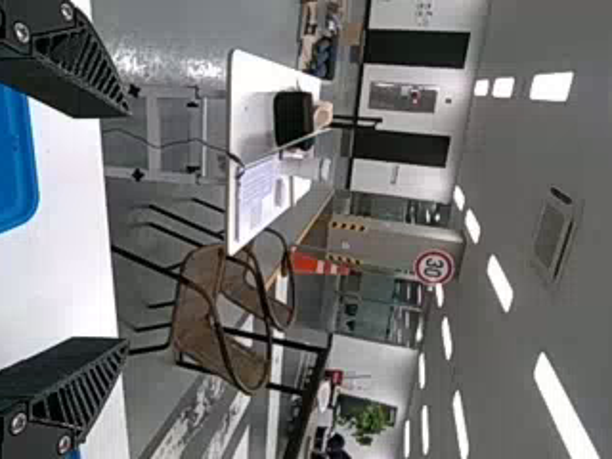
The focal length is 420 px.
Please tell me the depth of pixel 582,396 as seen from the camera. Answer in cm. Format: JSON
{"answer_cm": 317.7}

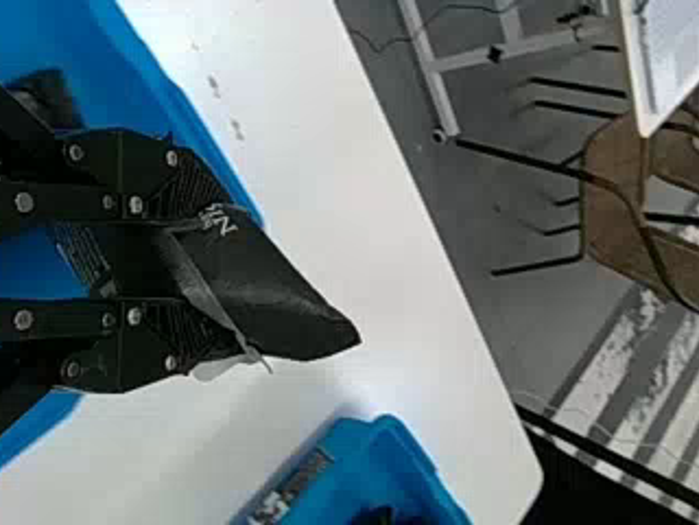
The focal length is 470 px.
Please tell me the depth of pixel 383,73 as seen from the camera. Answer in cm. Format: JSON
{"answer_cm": 138.0}

